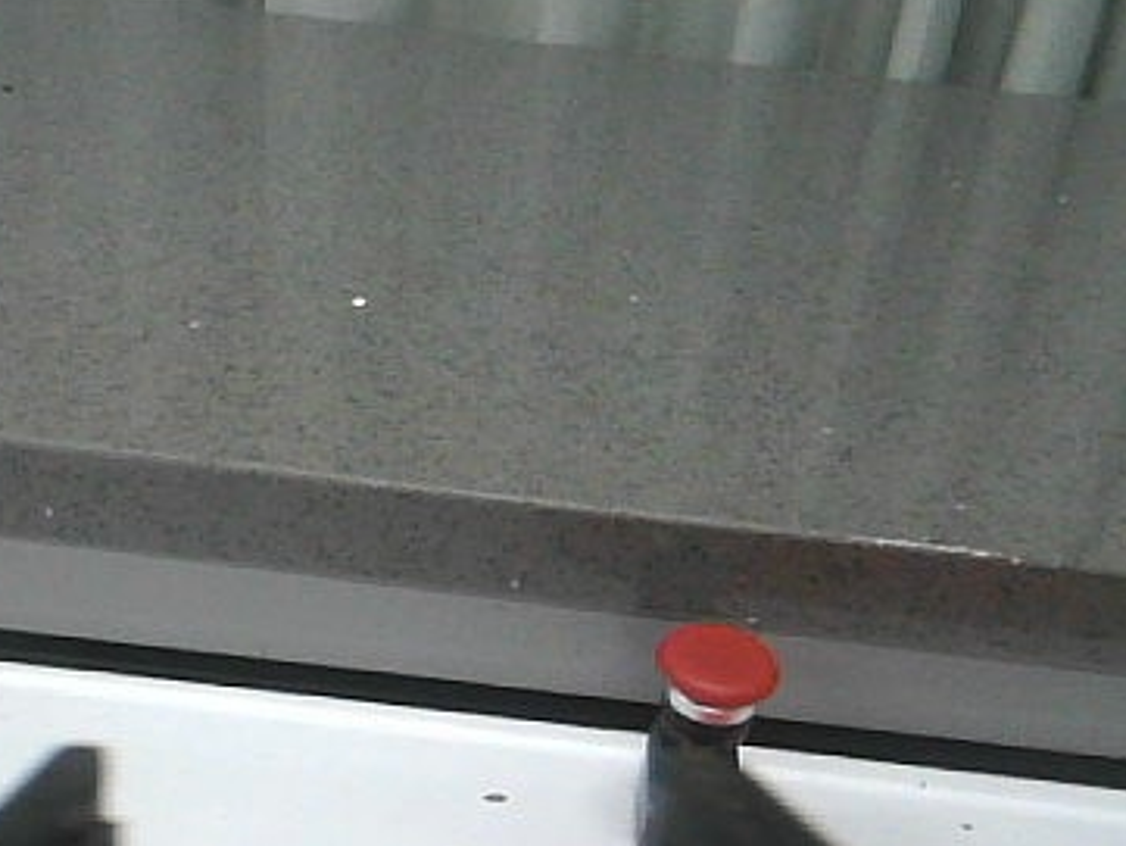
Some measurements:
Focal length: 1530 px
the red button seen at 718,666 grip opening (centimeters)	3.8
